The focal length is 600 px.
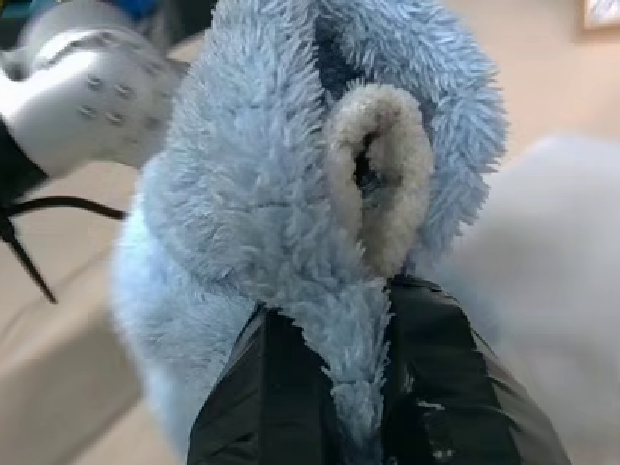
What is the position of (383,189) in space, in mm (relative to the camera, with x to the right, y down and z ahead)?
(10, -6, 80)

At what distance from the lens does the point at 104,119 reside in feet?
0.799

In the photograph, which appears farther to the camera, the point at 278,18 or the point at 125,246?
the point at 125,246

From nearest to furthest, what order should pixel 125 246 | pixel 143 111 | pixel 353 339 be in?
pixel 353 339, pixel 125 246, pixel 143 111

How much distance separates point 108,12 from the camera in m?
0.261

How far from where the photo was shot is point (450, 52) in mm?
80

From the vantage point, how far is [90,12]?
25.7 centimetres

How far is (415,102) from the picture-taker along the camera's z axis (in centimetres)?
7.9

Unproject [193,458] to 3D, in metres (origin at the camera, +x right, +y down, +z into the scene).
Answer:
(-0.012, 0.023, 0.060)

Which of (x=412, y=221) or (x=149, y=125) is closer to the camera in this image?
(x=412, y=221)

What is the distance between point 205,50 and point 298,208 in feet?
0.089

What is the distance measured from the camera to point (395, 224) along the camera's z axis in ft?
0.253

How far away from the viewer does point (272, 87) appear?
71 millimetres

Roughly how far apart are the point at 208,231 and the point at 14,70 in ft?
0.681

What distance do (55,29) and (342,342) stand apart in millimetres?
232

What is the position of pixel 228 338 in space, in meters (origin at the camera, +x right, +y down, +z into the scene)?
(-0.012, 0.016, 0.089)

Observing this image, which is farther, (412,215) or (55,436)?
(55,436)

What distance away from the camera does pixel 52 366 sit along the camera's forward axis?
0.303 meters

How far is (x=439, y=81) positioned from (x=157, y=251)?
1.99 inches

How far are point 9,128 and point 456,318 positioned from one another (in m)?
0.219

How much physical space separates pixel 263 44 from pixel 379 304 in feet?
0.112

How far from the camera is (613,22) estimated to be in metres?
0.471

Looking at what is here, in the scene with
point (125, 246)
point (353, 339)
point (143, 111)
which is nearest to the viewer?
point (353, 339)
